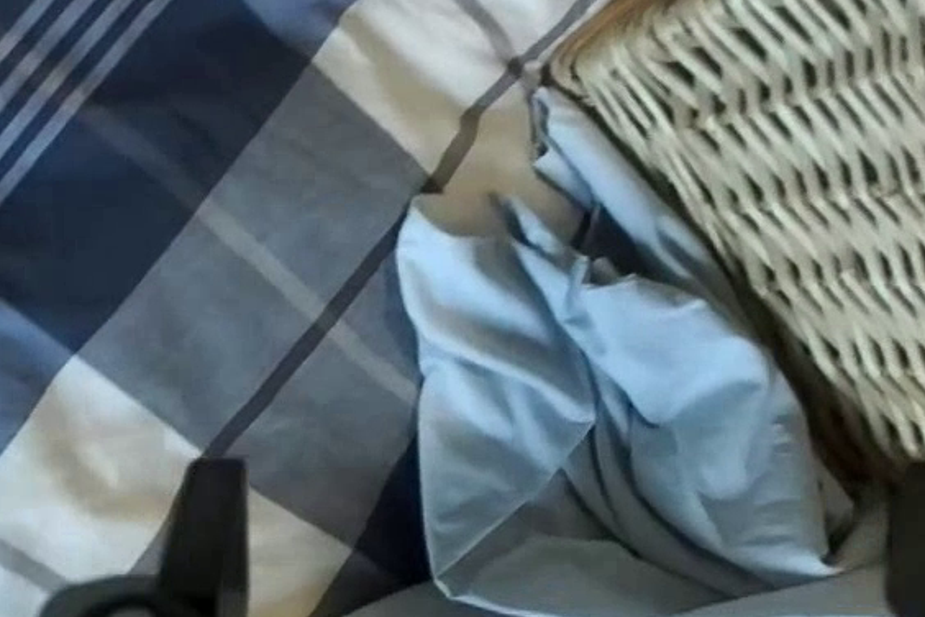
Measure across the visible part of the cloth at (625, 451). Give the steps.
True size ≈ 17.6 cm
Edges: (437, 577), (770, 356)
Size in pixels = √((770 − 437)² + (577 − 356)²) = 400 px
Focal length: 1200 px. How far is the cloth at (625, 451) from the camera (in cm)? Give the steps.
Distance = focal length × true size / size in pixels = 1200 × 17.6 / 400 = 52.8 cm
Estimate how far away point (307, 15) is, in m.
0.506
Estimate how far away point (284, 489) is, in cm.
52.3
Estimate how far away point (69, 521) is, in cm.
48.1
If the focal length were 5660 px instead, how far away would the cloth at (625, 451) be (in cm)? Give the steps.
Distance = focal length × true size / size in pixels = 5660 × 17.6 / 400 = 249.0 cm
